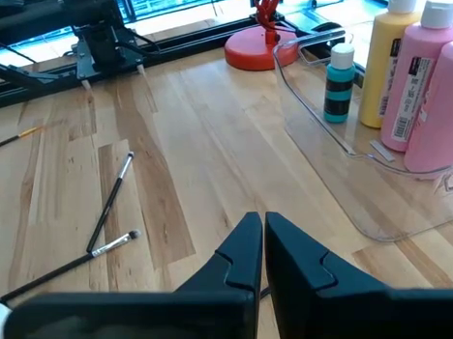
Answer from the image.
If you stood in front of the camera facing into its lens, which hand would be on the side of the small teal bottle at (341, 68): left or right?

left

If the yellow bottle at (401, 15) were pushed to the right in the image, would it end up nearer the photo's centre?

no

